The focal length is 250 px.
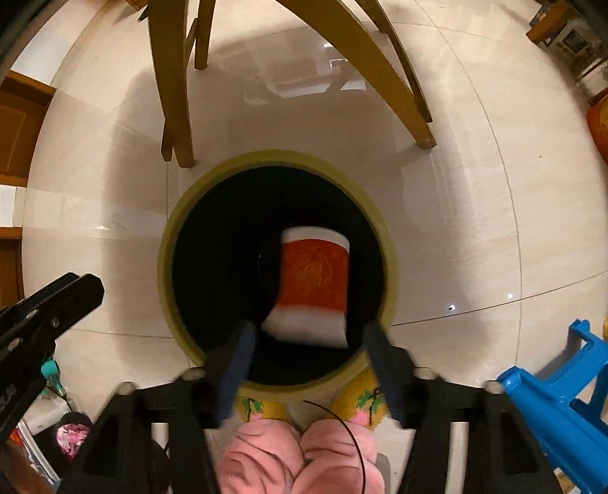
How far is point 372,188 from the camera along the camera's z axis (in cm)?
40.5

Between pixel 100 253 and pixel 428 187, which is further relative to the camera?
pixel 100 253

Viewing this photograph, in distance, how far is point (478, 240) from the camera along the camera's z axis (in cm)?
36.7

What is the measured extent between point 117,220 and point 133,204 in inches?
2.92

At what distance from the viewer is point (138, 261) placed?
19.85 inches

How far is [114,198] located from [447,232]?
81.1 centimetres

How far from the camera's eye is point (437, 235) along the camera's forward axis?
1.253 ft

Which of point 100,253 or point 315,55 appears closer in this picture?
point 315,55

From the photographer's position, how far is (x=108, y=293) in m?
0.524

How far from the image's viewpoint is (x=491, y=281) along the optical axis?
0.358 m

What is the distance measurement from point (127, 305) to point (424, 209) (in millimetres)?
717

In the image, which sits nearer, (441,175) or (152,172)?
(441,175)

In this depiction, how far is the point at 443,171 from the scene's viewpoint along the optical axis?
1.257ft

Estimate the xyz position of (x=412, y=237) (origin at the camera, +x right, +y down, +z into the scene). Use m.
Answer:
(0.184, -0.018, 0.390)

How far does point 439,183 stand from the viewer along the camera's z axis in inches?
15.12

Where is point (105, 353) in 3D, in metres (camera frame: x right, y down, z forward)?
(-0.628, 0.315, 0.524)

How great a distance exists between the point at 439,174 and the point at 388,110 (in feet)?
0.509

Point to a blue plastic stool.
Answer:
[558,400]
